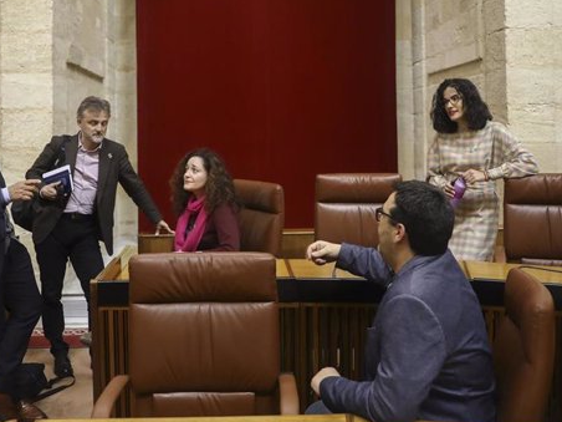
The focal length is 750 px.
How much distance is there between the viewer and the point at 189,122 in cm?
692

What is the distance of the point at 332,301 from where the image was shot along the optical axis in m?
2.84

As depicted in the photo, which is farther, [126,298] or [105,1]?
[105,1]

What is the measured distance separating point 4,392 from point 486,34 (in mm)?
3810

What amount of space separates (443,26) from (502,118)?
156 centimetres

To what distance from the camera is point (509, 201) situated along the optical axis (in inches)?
155

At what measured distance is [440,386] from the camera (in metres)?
1.78

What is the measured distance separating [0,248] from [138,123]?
13.1ft

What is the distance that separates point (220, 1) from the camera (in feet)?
22.3

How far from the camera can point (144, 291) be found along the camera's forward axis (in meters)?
2.19

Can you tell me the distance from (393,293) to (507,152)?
2.14 m

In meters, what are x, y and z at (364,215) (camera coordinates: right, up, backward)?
(0.46, -0.03, -4.14)

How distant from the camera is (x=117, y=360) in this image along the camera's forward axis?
2841 millimetres

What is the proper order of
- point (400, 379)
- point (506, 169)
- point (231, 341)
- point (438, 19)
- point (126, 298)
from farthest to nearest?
1. point (438, 19)
2. point (506, 169)
3. point (126, 298)
4. point (231, 341)
5. point (400, 379)

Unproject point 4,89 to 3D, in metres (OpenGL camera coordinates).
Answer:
(-1.75, 0.77, -4.68)

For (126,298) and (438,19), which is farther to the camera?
(438,19)

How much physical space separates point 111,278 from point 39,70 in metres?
2.28

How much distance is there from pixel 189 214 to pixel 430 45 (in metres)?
3.74

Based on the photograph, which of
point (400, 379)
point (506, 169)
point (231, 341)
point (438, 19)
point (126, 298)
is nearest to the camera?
point (400, 379)

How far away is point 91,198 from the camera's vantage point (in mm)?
3832

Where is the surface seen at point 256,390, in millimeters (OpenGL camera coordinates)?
(-72, -527, -2217)

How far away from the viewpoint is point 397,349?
1661 mm
